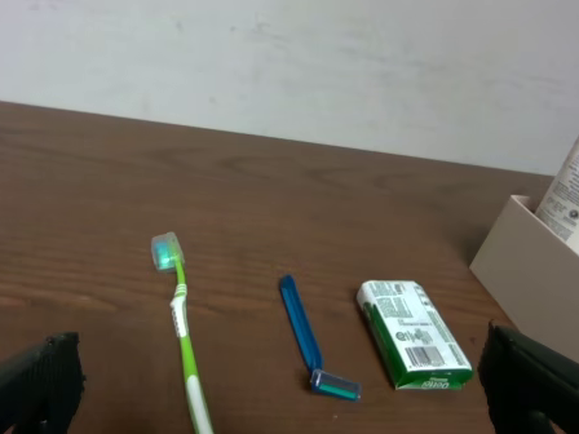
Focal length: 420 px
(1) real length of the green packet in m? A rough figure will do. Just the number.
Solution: 0.08
